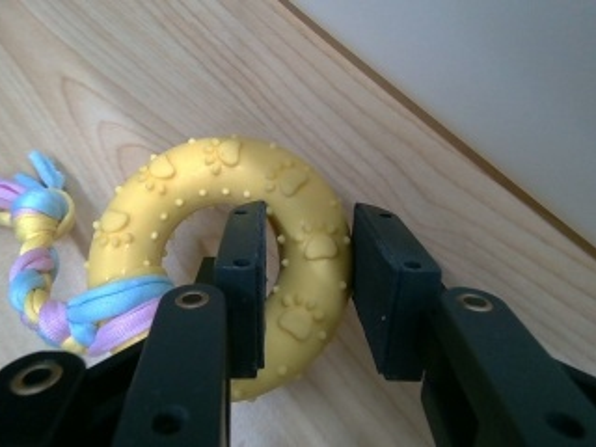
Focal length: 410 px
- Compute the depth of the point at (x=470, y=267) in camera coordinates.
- 0.129 meters
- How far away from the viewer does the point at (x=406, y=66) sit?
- 0.152 meters
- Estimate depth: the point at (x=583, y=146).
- 0.135 meters
